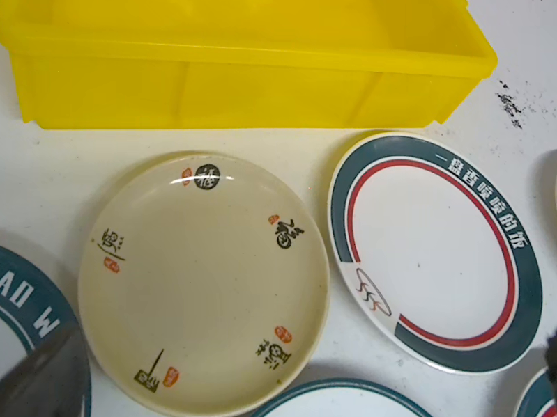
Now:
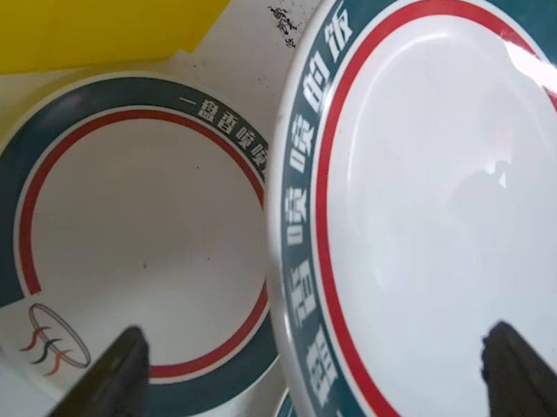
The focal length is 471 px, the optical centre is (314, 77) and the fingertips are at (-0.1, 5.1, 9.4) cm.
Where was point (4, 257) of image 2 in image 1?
[341, 235]
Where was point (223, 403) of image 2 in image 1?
[483, 372]
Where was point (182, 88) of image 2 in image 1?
[438, 148]
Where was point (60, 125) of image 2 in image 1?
[363, 163]
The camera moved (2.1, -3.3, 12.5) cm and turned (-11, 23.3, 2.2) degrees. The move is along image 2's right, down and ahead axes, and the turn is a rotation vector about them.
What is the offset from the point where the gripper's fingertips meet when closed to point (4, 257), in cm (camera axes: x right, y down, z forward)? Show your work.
In image 1: (341, 235)
Lens distortion: small
With the camera's turn undone = (341, 235) rotated by (11, -23.3, -2.2) degrees = (150, 147)
Disparity in x = 150 − 4 = 146 px
Pixels from centre = 150 − 314 = -164 px
Depth = (focal length × move right − pixels from centre × move ahead) / disparity = (471 × 2.1 − (-164) × 12.5) / 146 = (989.1 − (-2050)) / 146 = 3039.1 / 146 = 20.8 cm
Right of the camera ≈ -13.7 cm
Down from the camera ≈ 7.5 cm
From the fingertips = (right, down, depth) − fingertips = (-13.7, 7.5, 20.8) − (-0.1, 5.1, 9.4) = (-13.6, 2.4, 11.4) cm
If I closed now, would that point be between the fingertips? no
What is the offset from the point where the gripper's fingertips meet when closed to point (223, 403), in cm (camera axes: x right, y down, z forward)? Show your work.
In image 1: (483, 372)
Lens distortion: small
With the camera's turn undone = (483, 372) rotated by (11, -23.3, -2.2) degrees = (286, 243)
Disparity in y = 243 − 403 = -160 px
Pixels from centre = 243 − 77 = 166 px
Depth = (focal length × move down − pixels from centre × move ahead) / disparity = (471 × (-3.3) − 166 × 12.5) / (-160) = (-1554.3 − 2075) / (-160) = -3629.3 / (-160) = 22.7 cm
Right of the camera ≈ -4.4 cm
Down from the camera ≈ 14.7 cm
From the fingertips = (right, down, depth) − fingertips = (-4.4, 14.7, 22.7) − (-0.1, 5.1, 9.4) = (-4.3, 9.6, 13.3) cm
If I closed now, would that point be between the fingertips? no
